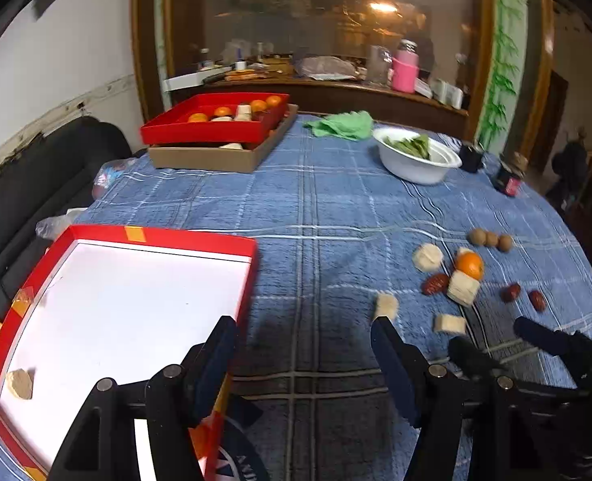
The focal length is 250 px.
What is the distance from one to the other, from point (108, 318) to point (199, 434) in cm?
13.7

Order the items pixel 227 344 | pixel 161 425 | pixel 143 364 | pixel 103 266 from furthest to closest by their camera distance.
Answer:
pixel 103 266 > pixel 143 364 > pixel 227 344 > pixel 161 425

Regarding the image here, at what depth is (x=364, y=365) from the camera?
0.154 m

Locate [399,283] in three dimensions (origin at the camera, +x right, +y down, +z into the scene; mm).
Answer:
(94, 38, 208)

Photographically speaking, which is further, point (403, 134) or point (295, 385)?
point (403, 134)

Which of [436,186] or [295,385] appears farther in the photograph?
[436,186]

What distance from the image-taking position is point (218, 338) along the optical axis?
90 millimetres

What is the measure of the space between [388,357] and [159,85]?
150.8 cm

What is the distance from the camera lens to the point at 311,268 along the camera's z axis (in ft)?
0.726

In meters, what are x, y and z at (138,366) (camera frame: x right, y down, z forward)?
(-0.117, 0.090, 0.139)

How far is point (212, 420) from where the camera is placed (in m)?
0.106

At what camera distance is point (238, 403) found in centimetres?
13.2

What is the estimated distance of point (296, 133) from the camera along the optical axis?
19.28 inches

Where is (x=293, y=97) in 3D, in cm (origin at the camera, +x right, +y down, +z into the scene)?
(-1.1, -48.1, 73.8)

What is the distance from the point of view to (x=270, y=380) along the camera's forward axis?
0.476 ft

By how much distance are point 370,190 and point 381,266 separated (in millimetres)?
142

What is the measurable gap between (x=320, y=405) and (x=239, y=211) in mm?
221

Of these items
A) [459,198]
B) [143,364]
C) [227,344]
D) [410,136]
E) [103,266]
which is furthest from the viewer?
[410,136]

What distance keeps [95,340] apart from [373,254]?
26.7cm

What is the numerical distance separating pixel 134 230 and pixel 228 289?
12.5 cm

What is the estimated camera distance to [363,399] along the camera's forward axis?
13.5cm

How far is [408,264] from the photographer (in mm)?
225

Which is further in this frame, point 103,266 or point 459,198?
point 459,198
